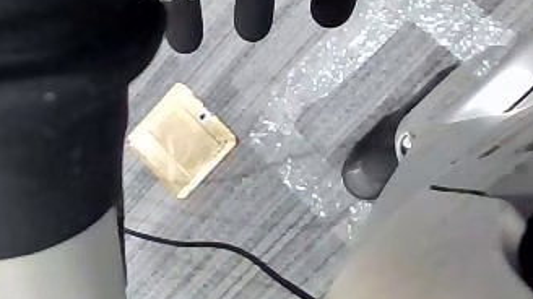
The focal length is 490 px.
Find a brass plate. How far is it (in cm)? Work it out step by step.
Position in the image: (182, 140)
Edge pixels: (150, 112), (210, 170)
Apparent size = sqrt((210 - 150)**2 + (170 - 112)**2) = 83 px
Actual size ~ 10.3 cm
Distance from the camera = focal length * actual size / apparent size = 490 * 10.3 / 83 = 60.8 cm
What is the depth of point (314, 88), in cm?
55.3
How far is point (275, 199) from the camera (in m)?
0.570
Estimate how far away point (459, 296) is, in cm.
9.8
